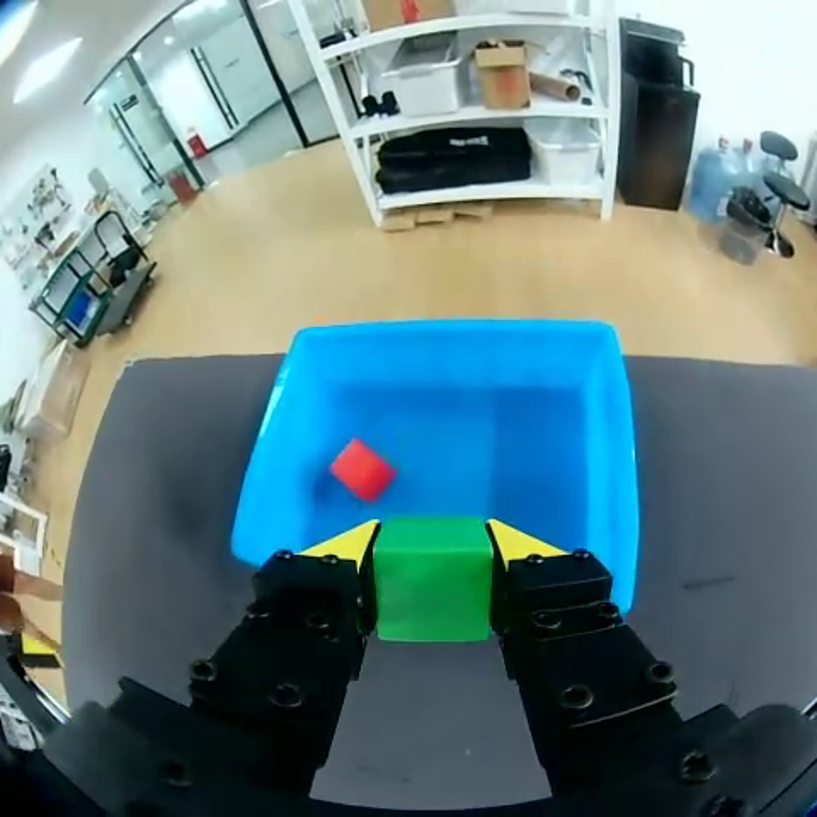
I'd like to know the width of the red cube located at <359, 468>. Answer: Approximately 0.039 meters.
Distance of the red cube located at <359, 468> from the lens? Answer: Approximately 0.233 meters.
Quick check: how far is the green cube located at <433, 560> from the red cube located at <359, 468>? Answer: Approximately 0.154 meters.
